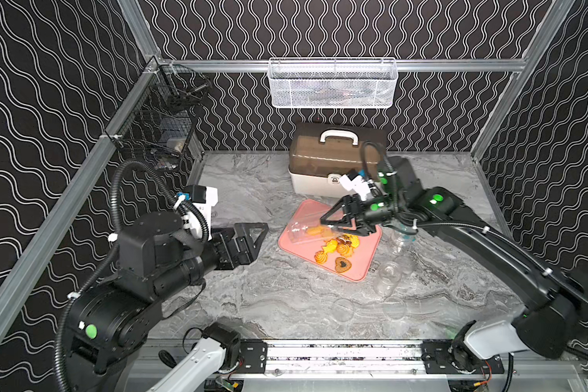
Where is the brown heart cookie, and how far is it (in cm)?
(341, 264), 90.9 cm
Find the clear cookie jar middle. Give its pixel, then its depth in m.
(389, 275), 0.898 m
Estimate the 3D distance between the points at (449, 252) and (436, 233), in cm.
50.1
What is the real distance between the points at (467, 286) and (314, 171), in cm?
60.8
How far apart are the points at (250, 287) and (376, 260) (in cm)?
40.2
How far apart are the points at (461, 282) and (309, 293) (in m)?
0.465
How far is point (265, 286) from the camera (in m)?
0.878
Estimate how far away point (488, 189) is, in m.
1.172
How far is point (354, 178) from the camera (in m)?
0.665
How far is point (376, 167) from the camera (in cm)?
59.0
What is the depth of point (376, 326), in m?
0.809
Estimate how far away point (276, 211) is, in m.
1.049
